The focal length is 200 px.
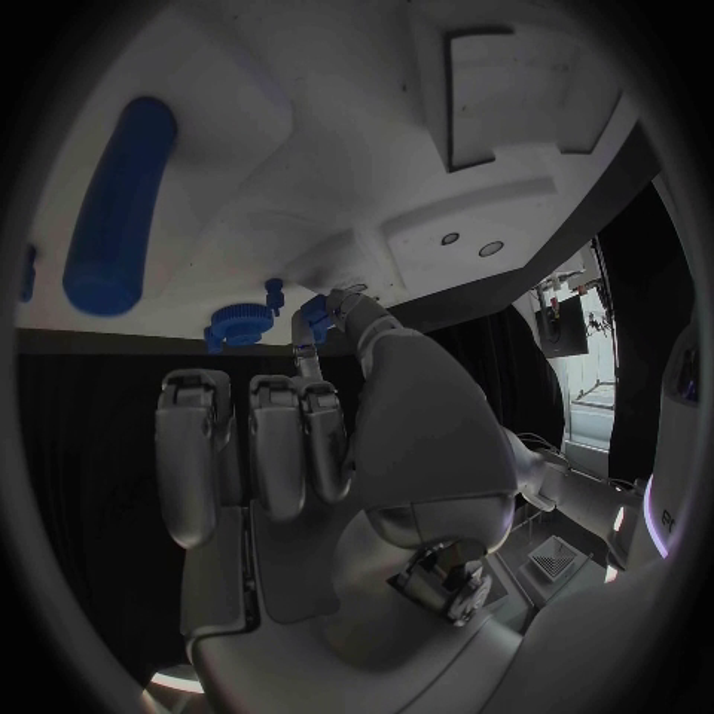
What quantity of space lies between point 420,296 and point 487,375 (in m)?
1.123

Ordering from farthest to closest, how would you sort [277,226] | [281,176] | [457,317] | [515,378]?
[515,378]
[457,317]
[277,226]
[281,176]

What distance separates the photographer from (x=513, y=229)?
4.29 inches

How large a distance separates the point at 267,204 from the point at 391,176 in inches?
2.22

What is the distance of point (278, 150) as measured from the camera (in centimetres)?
5.3

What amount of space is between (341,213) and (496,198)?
0.291ft

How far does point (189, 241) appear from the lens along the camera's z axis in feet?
0.204

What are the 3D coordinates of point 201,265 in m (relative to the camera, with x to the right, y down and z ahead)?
(-0.089, -0.043, 0.093)

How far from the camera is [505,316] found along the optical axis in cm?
112.7

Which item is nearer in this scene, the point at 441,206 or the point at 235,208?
the point at 235,208

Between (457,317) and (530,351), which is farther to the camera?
(530,351)

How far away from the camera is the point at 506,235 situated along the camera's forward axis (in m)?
0.116

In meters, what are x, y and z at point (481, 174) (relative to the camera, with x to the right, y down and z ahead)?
(0.065, -0.073, 0.072)

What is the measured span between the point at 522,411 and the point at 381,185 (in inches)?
58.00

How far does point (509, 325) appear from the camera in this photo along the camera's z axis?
1118mm

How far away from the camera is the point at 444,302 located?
0.316 meters

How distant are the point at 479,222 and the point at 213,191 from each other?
5.46 inches

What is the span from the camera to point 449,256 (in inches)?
5.58

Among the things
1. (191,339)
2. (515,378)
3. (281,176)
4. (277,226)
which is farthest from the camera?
(515,378)

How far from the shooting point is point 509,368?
1.082 m

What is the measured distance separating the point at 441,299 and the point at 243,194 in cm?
29.6

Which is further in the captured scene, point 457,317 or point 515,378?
point 515,378

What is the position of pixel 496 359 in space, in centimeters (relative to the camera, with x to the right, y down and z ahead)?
(91.1, 1.7, 107.6)
